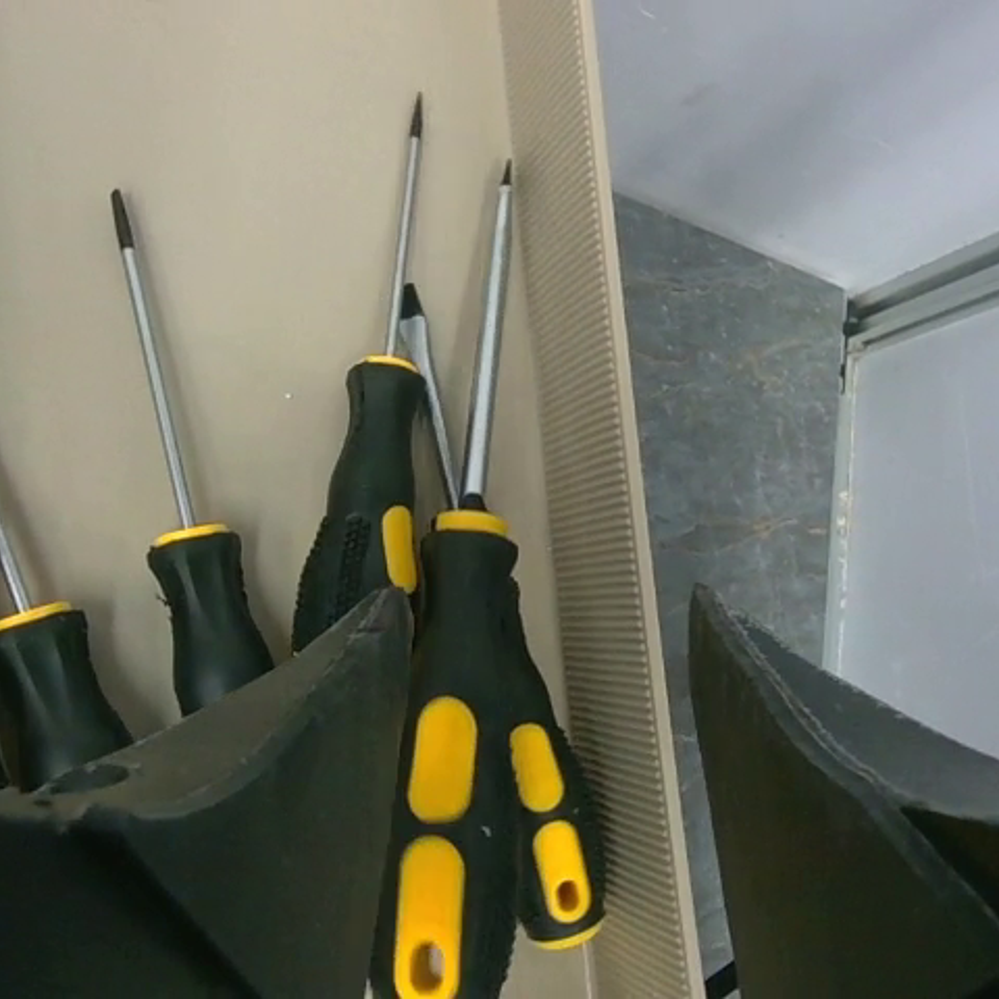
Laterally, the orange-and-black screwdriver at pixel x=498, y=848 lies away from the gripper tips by 0.4 in left.
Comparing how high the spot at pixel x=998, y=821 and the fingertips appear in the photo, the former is lower.
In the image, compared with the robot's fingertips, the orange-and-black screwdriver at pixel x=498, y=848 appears lower.
